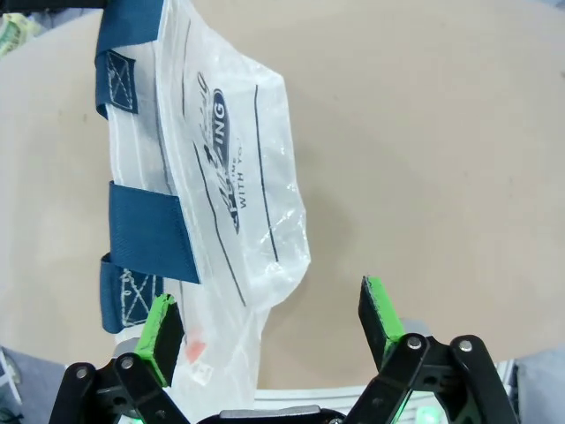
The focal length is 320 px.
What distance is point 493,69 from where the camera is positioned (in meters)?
0.36

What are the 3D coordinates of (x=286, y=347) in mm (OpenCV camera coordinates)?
(5, 177, 415)

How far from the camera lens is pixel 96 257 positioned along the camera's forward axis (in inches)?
17.07

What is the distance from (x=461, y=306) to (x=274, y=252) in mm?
275

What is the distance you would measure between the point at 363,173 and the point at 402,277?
145 mm

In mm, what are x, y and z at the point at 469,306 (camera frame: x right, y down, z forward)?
(266, 125, 392)

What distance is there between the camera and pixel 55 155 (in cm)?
43.2

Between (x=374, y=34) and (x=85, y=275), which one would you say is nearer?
(x=374, y=34)

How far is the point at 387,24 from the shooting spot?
0.37m

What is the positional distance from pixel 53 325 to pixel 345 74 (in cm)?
63.4

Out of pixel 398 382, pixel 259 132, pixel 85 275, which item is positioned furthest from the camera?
pixel 85 275

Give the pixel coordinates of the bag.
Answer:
[232, 189]

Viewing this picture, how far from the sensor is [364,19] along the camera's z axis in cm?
36.9

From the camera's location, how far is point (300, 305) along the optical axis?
1.335 ft

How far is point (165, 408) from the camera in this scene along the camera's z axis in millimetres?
71

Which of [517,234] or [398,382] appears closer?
[398,382]

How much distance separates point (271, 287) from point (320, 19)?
0.36 meters

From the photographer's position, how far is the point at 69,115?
0.42 m
